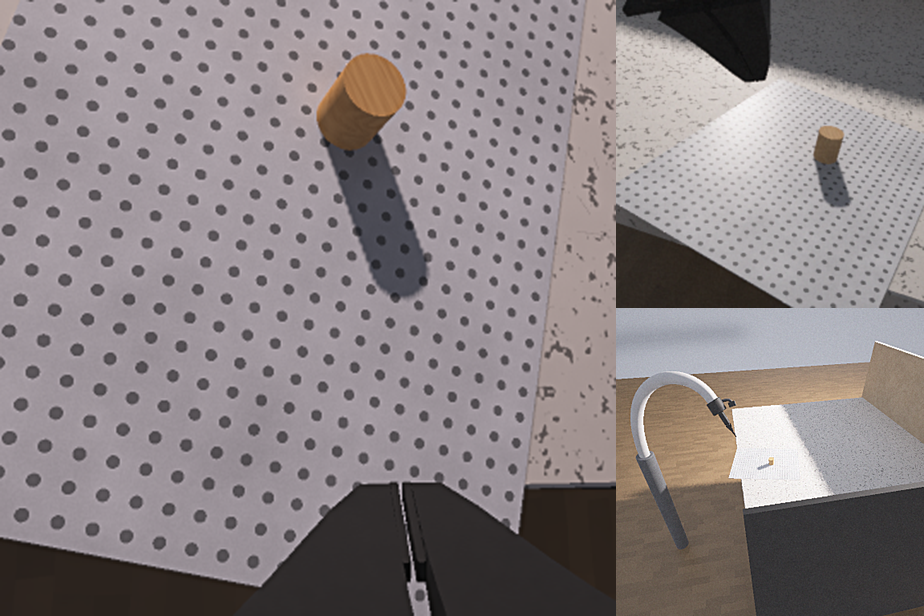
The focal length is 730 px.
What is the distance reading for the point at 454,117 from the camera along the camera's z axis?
0.35 metres

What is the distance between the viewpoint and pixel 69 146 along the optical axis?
284mm

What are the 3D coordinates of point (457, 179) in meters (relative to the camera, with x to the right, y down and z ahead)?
(0.071, -0.060, 0.340)

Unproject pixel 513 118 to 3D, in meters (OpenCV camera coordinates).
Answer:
(0.104, -0.095, 0.360)

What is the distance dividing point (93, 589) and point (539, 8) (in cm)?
90.4

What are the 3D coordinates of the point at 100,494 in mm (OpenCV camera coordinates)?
(-73, 65, 260)

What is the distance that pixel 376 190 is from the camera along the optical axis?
0.33 m

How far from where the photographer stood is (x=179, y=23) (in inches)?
12.26

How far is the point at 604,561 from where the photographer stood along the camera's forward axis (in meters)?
1.25

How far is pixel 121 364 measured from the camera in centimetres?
27.2

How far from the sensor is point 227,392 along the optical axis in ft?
0.93

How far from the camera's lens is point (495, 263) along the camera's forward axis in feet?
1.10

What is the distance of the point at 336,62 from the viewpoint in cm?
33.3
